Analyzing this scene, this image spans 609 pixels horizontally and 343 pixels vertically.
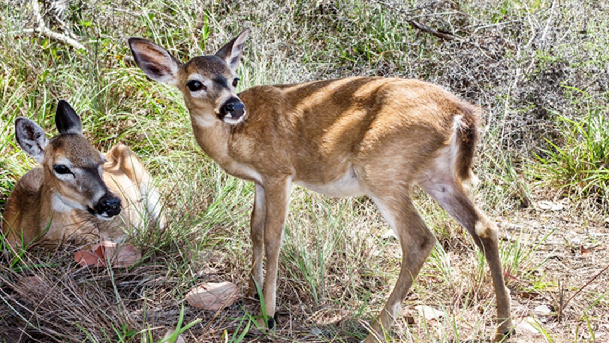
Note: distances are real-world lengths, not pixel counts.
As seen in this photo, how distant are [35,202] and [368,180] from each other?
2.41 m

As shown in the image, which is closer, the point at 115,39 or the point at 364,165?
the point at 364,165

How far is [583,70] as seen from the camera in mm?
6228

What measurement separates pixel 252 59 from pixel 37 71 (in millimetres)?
2015

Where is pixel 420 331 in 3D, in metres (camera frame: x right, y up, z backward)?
(0.64, -0.89, -3.70)

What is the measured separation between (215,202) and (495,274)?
206 cm

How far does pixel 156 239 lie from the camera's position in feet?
14.1

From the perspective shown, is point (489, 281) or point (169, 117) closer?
point (489, 281)

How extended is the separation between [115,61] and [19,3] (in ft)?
4.50

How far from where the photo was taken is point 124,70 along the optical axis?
6.28 metres

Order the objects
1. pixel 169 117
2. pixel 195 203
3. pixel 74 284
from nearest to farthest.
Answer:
pixel 74 284 → pixel 195 203 → pixel 169 117

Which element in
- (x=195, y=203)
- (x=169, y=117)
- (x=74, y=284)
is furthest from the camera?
(x=169, y=117)

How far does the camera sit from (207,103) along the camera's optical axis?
3.96 m

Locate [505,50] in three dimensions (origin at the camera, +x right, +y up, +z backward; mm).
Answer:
(2000, 1204, -6686)

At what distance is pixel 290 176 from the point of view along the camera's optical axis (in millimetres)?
3987

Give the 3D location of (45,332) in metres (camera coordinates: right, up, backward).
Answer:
(-1.34, -0.83, -3.40)

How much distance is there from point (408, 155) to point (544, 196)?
2.36 m

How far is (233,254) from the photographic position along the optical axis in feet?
14.6

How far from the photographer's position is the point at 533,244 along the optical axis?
15.9ft

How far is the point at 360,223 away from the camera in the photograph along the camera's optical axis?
4870mm

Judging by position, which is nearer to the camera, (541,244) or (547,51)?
(541,244)

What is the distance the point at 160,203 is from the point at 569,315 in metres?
3.08
